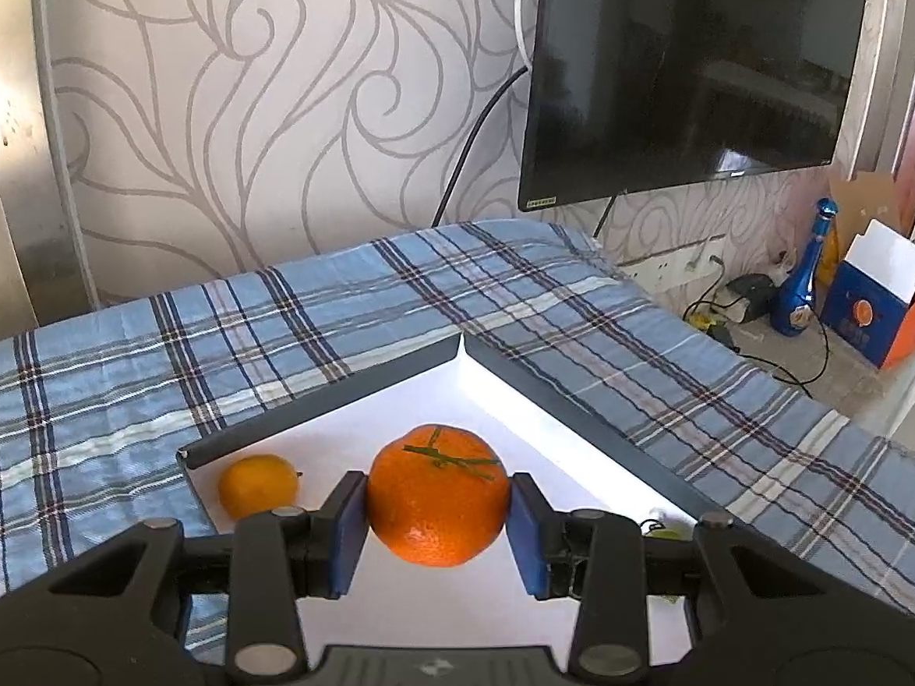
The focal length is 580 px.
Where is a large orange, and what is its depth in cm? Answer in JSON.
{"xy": [439, 497], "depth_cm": 13.2}
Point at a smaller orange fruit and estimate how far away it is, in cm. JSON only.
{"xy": [259, 483], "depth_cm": 25.0}
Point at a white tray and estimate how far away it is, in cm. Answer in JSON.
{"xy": [605, 466], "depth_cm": 27.3}
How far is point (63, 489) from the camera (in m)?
0.266
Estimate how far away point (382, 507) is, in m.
0.136
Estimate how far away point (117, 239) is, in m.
0.482
